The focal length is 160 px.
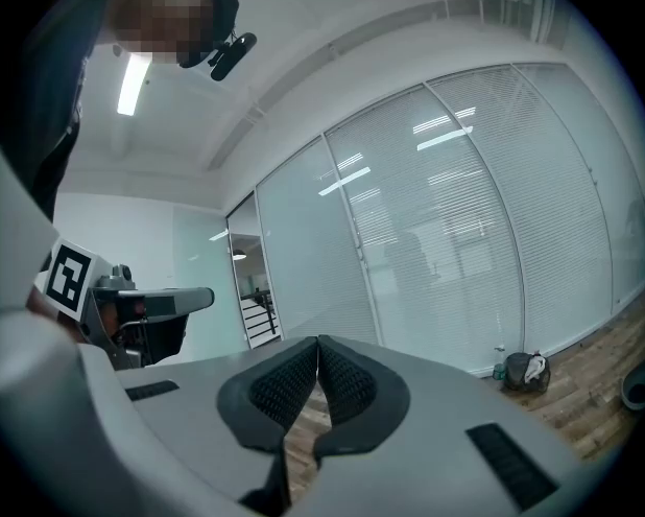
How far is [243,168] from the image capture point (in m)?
2.102

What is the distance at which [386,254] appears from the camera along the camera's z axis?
110.7cm

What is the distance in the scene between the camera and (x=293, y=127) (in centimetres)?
154.9

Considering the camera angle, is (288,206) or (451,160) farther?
(288,206)

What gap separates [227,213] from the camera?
2364 mm

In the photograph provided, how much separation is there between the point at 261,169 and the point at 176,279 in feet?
6.080

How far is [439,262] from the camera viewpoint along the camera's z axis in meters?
0.914

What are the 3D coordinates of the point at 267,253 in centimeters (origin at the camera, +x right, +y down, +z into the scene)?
(-64.0, -6.2, 178.3)

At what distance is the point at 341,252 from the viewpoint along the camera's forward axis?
50.91 inches

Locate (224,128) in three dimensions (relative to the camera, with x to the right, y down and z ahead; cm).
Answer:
(-146.1, -195.4, 174.6)

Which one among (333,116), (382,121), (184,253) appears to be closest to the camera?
(382,121)

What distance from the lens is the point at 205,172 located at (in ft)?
7.608

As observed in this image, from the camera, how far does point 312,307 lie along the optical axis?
146.1 centimetres

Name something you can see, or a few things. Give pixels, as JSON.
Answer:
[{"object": "bag", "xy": [527, 371]}]

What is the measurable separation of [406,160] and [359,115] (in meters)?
0.672

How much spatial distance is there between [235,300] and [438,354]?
258.4cm

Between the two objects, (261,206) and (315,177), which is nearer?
(315,177)

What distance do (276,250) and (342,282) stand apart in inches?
33.39
